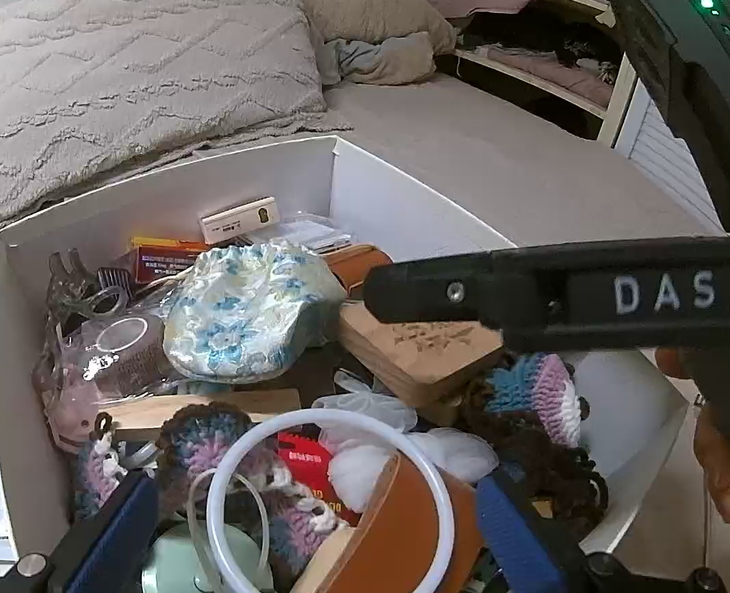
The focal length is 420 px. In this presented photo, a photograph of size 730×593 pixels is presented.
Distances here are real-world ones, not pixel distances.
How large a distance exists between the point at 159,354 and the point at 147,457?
0.161 feet

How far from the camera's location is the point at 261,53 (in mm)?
587

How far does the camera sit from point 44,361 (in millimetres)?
174

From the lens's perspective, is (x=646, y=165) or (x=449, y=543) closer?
(x=449, y=543)

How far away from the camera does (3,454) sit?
0.094 metres

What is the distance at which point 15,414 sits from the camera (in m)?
0.120

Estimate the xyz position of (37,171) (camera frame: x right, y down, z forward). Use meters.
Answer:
(-0.420, -0.188, 0.416)

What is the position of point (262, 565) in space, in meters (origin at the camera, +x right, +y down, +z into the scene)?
(-0.034, 0.093, 0.122)

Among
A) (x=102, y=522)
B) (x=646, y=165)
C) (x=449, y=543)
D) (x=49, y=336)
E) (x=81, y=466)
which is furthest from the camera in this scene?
(x=646, y=165)

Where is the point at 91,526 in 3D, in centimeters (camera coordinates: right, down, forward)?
(-5.9, 4.8, 6.7)

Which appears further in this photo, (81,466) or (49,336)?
(49,336)

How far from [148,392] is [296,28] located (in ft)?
2.249

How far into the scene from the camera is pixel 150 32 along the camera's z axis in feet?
1.585

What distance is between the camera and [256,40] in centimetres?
58.0

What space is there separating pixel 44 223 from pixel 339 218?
23.2cm

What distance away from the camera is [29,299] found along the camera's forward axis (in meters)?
0.213

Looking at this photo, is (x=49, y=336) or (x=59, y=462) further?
(x=49, y=336)

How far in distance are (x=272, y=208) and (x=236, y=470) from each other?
0.211 metres

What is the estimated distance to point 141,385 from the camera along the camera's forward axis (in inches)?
6.84

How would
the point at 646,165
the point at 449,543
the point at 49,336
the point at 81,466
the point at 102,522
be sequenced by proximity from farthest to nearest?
the point at 646,165, the point at 49,336, the point at 81,466, the point at 449,543, the point at 102,522

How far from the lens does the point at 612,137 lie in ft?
2.609

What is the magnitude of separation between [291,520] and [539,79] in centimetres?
114.1

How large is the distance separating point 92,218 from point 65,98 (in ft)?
1.242
